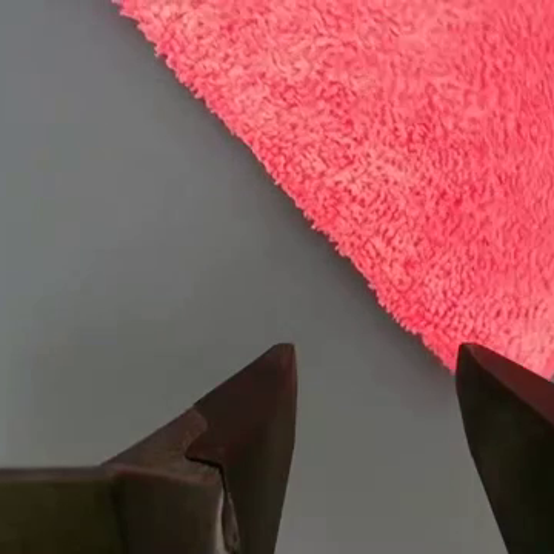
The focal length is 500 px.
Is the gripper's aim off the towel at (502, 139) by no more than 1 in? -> no
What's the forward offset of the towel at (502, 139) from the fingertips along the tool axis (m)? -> 0.057
